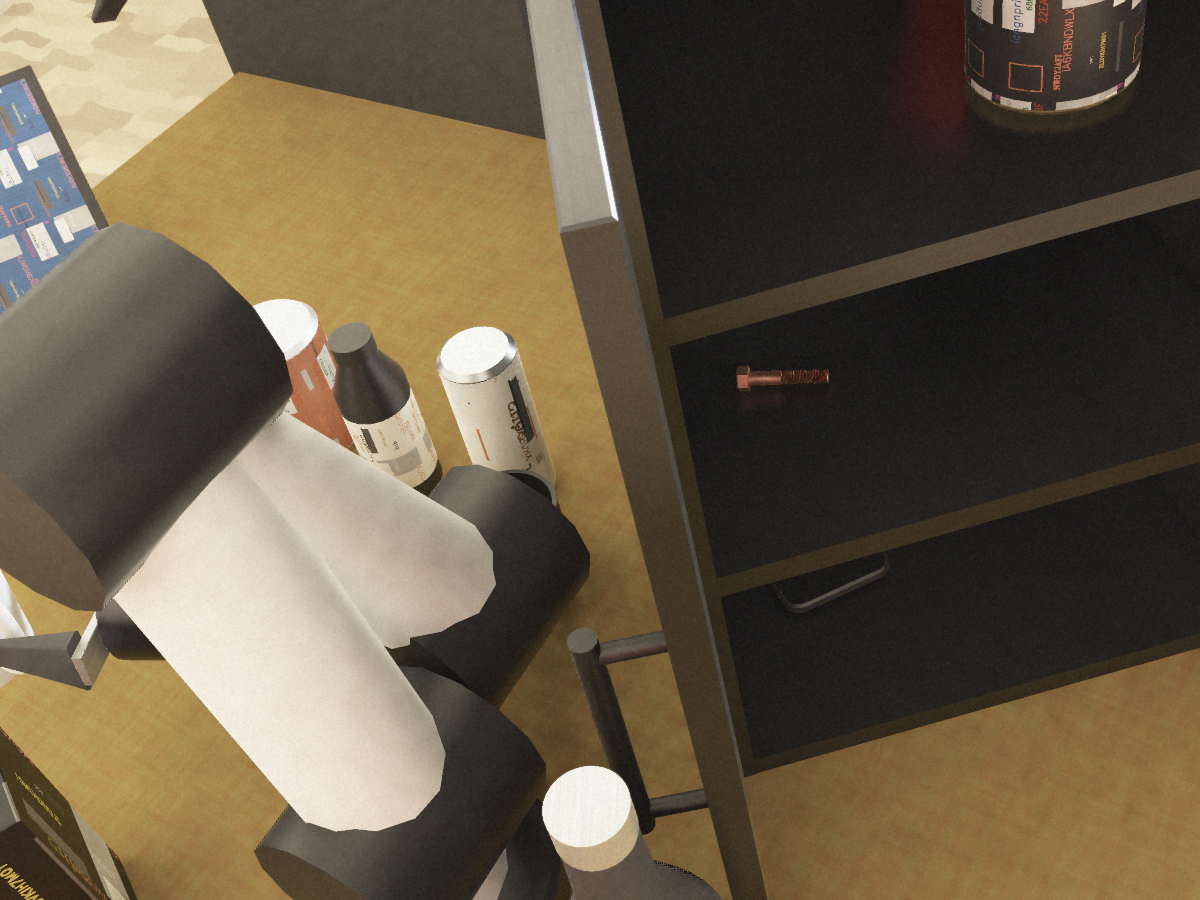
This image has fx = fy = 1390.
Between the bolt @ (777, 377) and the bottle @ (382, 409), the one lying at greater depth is the bottle.
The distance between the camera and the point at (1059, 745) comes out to 776 mm.
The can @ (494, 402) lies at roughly 895 mm from the camera.
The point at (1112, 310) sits 746 mm from the camera.
